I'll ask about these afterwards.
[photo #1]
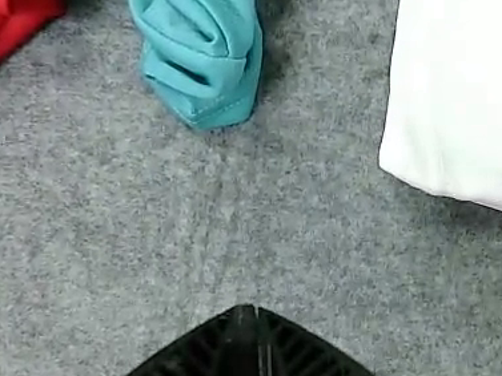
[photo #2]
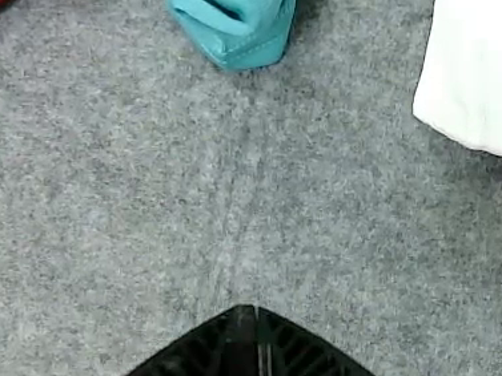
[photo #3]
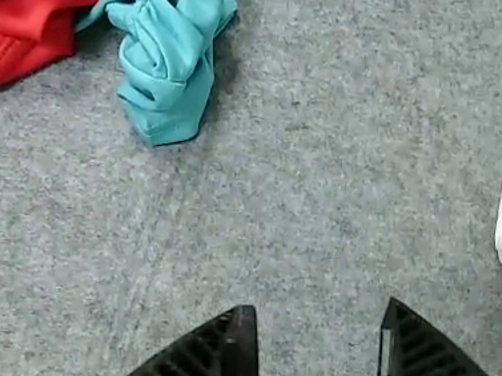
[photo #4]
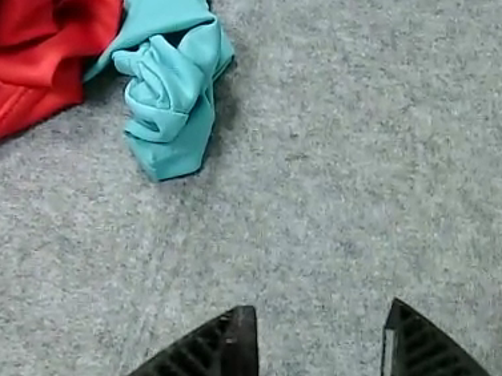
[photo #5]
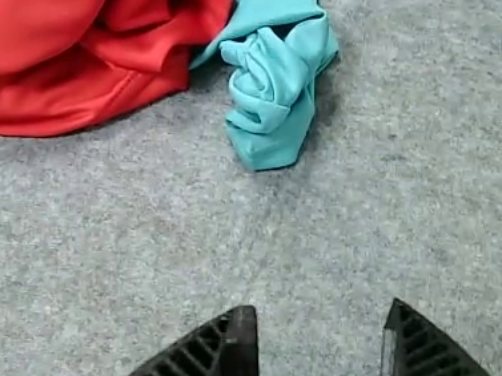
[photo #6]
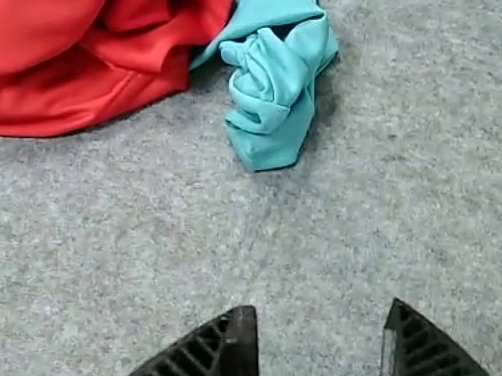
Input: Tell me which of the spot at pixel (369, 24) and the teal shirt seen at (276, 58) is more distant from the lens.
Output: spot at pixel (369, 24)
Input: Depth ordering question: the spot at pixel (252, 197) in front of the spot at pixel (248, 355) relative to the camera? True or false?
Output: false
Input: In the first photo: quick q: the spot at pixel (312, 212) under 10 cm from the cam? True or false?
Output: false
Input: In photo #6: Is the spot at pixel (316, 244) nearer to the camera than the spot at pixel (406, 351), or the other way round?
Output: spot at pixel (406, 351)
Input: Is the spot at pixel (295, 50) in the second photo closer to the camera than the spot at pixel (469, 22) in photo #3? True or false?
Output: true
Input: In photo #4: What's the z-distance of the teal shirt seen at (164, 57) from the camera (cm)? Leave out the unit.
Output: 31.4
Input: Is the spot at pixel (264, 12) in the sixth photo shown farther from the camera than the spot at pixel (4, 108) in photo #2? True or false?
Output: true
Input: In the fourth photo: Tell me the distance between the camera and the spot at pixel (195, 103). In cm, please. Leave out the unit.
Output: 31.6
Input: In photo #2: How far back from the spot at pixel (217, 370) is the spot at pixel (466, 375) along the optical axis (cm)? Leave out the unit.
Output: 10.5
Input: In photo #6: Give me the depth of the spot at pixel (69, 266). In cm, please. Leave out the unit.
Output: 31.5
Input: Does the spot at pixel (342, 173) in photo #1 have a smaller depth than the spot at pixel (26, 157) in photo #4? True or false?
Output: true
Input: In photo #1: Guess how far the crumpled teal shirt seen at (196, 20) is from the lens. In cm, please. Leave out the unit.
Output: 19.3
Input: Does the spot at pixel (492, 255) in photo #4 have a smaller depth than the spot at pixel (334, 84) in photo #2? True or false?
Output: false
